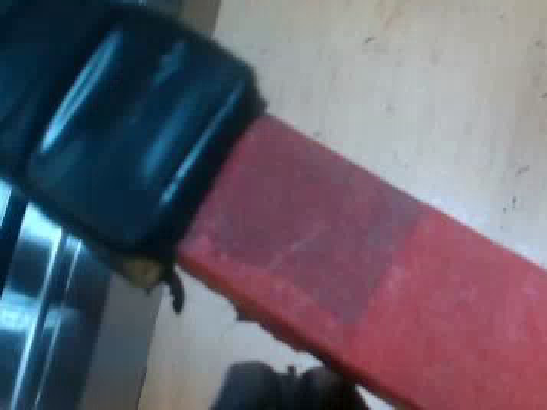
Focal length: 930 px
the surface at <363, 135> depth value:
31 cm
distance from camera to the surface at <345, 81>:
31 cm
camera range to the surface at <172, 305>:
29 cm
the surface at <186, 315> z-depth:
30 cm
